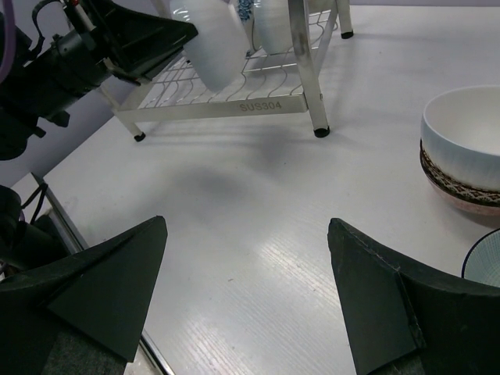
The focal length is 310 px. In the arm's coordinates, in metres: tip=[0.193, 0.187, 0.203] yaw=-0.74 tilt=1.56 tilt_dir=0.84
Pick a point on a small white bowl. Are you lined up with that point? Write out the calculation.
Small white bowl: pixel (481, 263)
Where the gripper would land if lowered vertically: (329, 329)
Gap right in the image: about 0.134 m
Gap up in the image: about 0.026 m
Image right, in the arm's axes = (cos(yaw), sin(yaw)) = (cos(-0.74), sin(-0.74)) = (0.738, -0.674)
Image up, in the arm's axes = (-sin(yaw), cos(yaw)) = (0.674, 0.738)
Move = gap right * image right + gap up * image up = 0.134 * (0.738, -0.674) + 0.026 * (0.674, 0.738) = (0.116, -0.071) m
Target = tip + move = (0.193, 0.187) + (0.116, -0.071) = (0.309, 0.116) m
Length of the move = sqrt(0.116^2 + (-0.071)^2) = 0.136 m
Lined up (within 0.02 m)? 0.136 >= 0.02, so no
